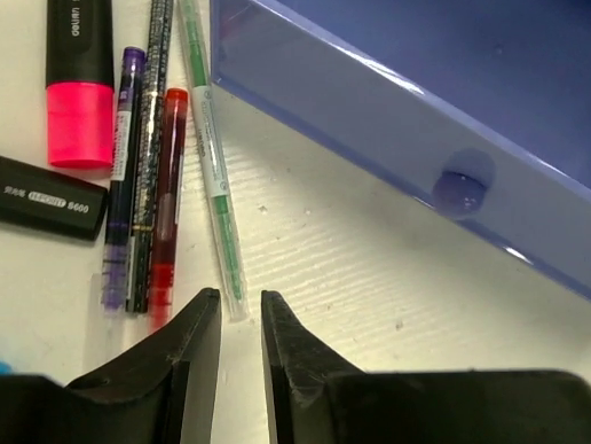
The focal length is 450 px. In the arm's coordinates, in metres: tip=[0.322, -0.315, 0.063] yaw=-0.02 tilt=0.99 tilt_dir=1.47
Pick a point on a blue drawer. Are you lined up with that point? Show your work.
Blue drawer: pixel (466, 83)
Spot straight below the gripper: (231, 296)
Offset right in the picture ≈ 0.113 m
Offset up in the picture ≈ 0.100 m
Picture right, in the arm's axes = (cos(yaw), sin(yaw)) = (cos(-0.02), sin(-0.02)) = (1.000, -0.020)
Picture up, in the arm's axes = (-sin(yaw), cos(yaw)) = (0.020, 1.000)
Move = offset right · picture right + offset up · picture up = 0.113 · (1.000, -0.020) + 0.100 · (0.020, 1.000) = (0.115, 0.098) m
Target = tip + move = (0.322, -0.315) + (0.115, 0.098) = (0.437, -0.217) m
Length of the move = √(0.115² + 0.098²) = 0.151 m
Lined up (within 0.02 m)? 0.151 ≥ 0.02, so no
